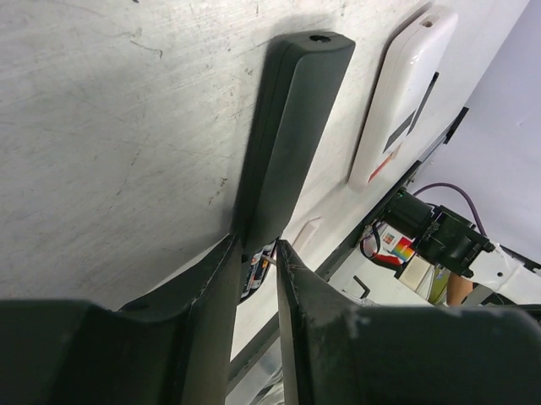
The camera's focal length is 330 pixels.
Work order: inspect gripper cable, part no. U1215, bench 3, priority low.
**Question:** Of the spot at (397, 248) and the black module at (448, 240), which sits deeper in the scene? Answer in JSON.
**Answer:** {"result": "spot at (397, 248)"}

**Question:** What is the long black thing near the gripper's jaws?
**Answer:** It's a smooth, black, bar-shaped object with a small hole in its end.

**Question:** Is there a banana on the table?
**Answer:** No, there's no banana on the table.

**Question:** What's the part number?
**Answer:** U1215

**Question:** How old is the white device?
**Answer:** Can't tell from a photo.

